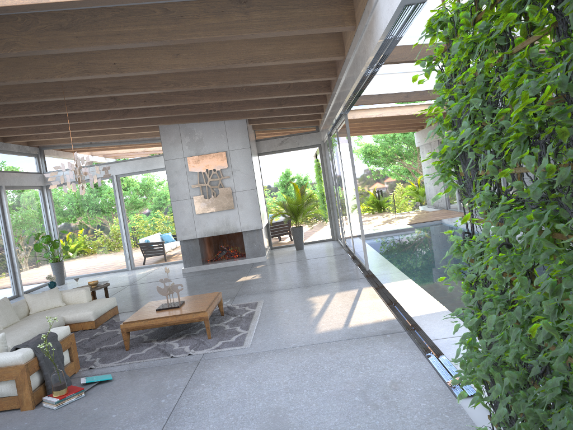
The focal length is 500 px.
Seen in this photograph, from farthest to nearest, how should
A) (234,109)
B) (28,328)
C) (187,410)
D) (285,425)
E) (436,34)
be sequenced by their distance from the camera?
1. (234,109)
2. (28,328)
3. (187,410)
4. (285,425)
5. (436,34)

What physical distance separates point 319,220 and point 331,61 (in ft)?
22.6

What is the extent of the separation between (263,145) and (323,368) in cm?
978

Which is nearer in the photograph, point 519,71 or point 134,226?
point 519,71

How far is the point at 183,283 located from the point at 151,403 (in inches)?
243

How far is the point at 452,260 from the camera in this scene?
344 inches

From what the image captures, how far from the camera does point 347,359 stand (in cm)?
456

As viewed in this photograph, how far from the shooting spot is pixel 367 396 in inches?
147

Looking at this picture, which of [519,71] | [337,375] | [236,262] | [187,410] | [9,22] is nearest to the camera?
[519,71]

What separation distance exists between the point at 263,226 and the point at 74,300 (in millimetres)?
4920

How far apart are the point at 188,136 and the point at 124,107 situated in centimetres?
300

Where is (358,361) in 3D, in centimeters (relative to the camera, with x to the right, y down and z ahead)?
(65, 132, 447)

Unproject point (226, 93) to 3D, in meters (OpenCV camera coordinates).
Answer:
(-1.04, -2.10, 8.54)

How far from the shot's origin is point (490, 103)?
6.58 feet

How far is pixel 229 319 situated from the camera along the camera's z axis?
661 cm

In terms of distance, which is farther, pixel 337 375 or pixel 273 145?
pixel 273 145

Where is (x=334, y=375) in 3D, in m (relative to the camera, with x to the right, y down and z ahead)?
(0.41, 1.37, 4.22)

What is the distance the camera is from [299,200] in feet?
41.0

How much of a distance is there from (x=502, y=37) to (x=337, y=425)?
8.63 ft

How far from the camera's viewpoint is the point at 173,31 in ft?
16.5

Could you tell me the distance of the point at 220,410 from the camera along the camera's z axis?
3878 mm

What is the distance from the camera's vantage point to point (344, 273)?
871cm
